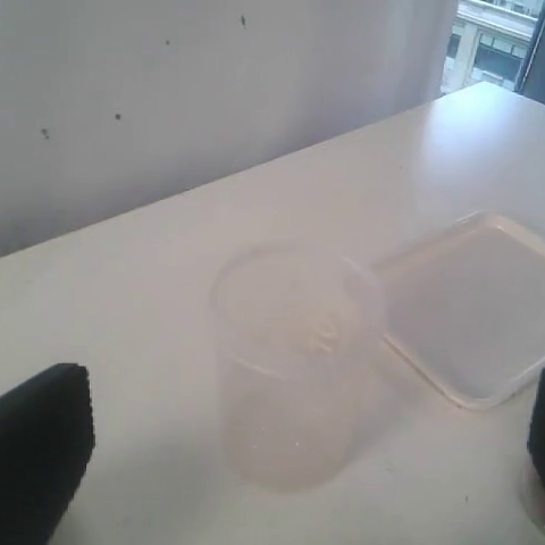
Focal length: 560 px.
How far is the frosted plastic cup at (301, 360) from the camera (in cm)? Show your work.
Actual size ≈ 15.6 cm
Endpoints: (291, 245), (313, 484)
Apparent size = √((313 − 291)² + (484 − 245)²) = 240 px
Distance from the camera = focal length × actual size ÷ apparent size = 560 × 15.6 ÷ 240 = 36.4 cm
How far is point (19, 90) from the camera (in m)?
0.488
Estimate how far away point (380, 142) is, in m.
0.749
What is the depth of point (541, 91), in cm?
226.4
